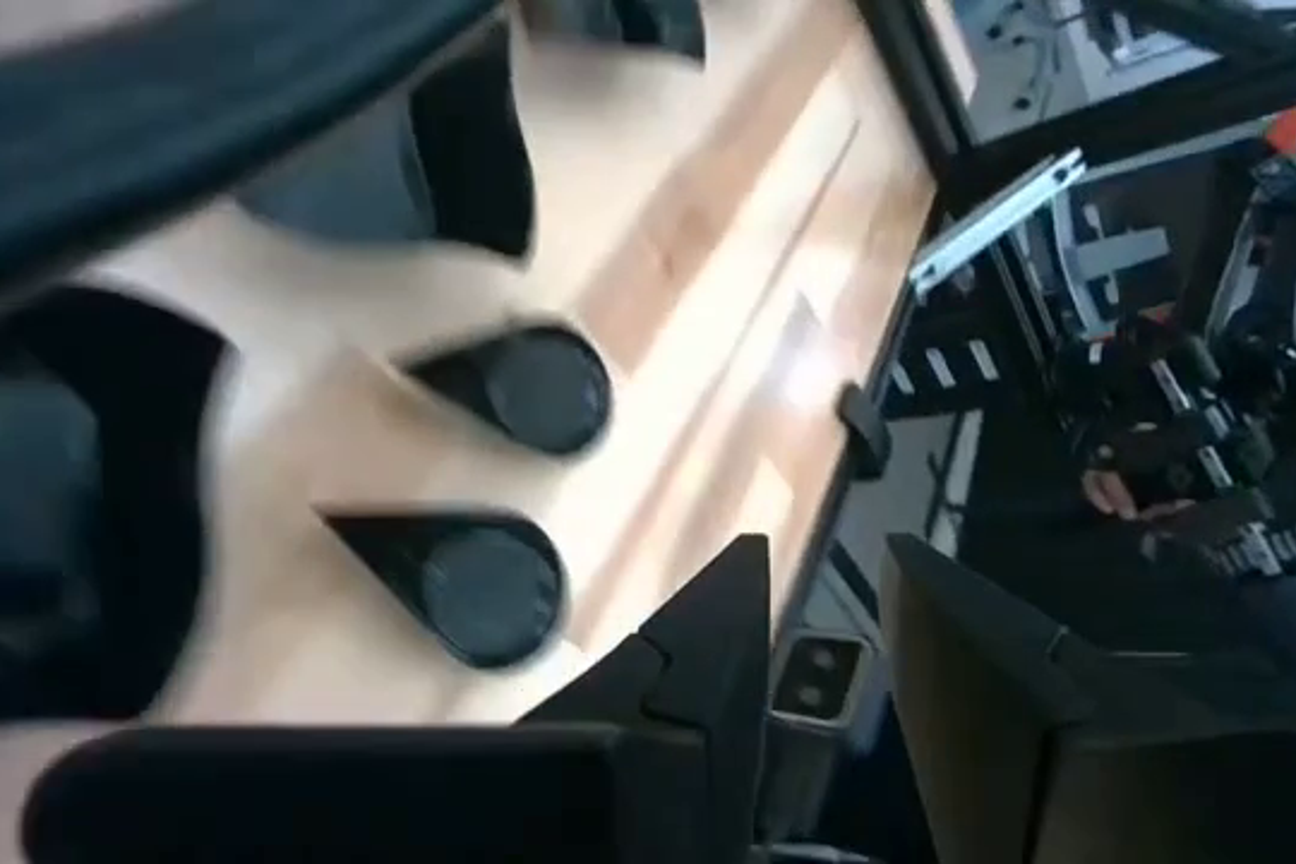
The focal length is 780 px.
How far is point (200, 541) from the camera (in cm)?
16.6
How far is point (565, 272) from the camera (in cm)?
30.0
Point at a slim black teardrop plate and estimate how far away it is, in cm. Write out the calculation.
Pixel: (469, 565)
Edge pixels: (444, 512), (444, 642)
Apparent size = 642 - 512 = 130 px
True size ~ 3.9 cm
Depth = focal length * true size / apparent size = 780 * 3.9 / 130 = 23.4 cm
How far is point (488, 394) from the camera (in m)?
0.25
